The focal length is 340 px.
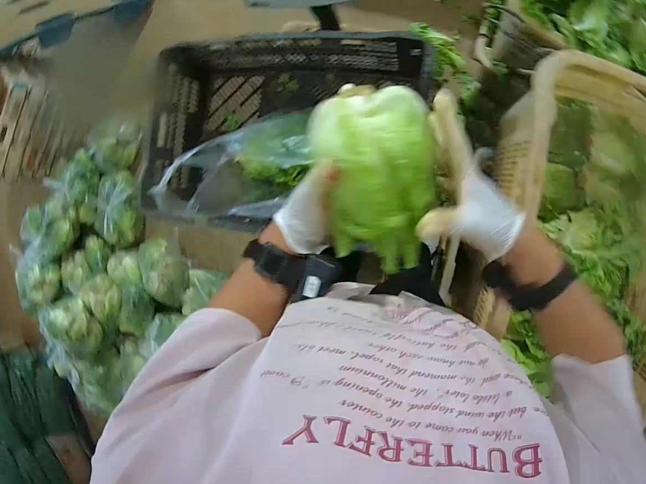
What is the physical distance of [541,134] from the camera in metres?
0.372

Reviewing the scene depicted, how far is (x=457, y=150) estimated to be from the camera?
292 mm

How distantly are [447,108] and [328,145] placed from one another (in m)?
0.118

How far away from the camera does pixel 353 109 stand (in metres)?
0.279

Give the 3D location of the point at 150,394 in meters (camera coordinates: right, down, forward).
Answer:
(-0.132, 0.116, 0.217)

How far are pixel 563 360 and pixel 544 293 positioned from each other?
0.294 ft

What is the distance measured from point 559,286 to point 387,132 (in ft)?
0.740

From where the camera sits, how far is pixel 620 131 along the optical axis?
429mm

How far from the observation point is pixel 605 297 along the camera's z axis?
43.3 cm

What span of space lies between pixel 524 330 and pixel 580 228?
0.214 m

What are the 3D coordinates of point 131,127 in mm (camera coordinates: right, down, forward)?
(-952, -559, 1418)

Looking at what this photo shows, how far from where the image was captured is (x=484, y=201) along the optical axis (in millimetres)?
291

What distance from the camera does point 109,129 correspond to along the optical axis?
137.8 cm

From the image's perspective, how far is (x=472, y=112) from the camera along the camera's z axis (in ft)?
3.560

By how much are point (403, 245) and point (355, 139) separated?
0.380ft

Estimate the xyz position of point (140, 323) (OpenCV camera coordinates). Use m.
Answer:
(-0.825, 0.369, 1.350)

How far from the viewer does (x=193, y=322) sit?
339mm

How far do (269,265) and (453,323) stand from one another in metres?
0.201
